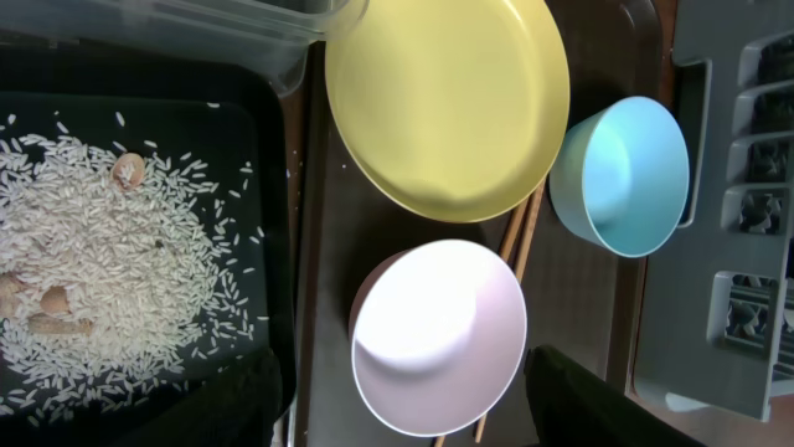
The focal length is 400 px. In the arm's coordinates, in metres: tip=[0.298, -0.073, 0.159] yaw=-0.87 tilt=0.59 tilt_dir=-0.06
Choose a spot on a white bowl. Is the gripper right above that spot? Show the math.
White bowl: pixel (439, 311)
Going straight down, the gripper lands at: (290, 272)
Offset right in the picture ~ 0.105 m
Offset up in the picture ~ -0.035 m
Picture right, in the arm's axes = (cos(yaw), sin(yaw)) = (cos(-0.87), sin(-0.87)) = (0.645, -0.764)
Picture up, in the arm's axes = (-sin(yaw), cos(yaw)) = (0.764, 0.645)
Move = offset right * picture right + offset up * picture up = 0.105 * (0.645, -0.764) + (-0.035) * (0.764, 0.645) = (0.041, -0.103) m
Target = tip + move = (0.298, -0.073) + (0.041, -0.103) = (0.339, -0.176) m
Length of the move = sqrt(0.041**2 + (-0.103)**2) = 0.111 m
Lined up (within 0.02 m)? 0.111 >= 0.02, so no
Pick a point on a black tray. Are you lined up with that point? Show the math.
Black tray: pixel (158, 88)
Going straight down, the gripper lands at: (290, 272)
Offset right in the picture ~ -0.064 m
Offset up in the picture ~ 0.097 m
Picture right, in the arm's axes = (cos(yaw), sin(yaw)) = (cos(-0.87), sin(-0.87)) = (0.645, -0.764)
Picture up, in the arm's axes = (-sin(yaw), cos(yaw)) = (0.764, 0.645)
Move = offset right * picture right + offset up * picture up = -0.064 * (0.645, -0.764) + 0.097 * (0.764, 0.645) = (0.033, 0.111) m
Target = tip + move = (0.298, -0.073) + (0.033, 0.111) = (0.331, 0.038) m
Length of the move = sqrt(0.033**2 + 0.111**2) = 0.116 m
Lined up (within 0.02 m)? 0.116 >= 0.02, so no
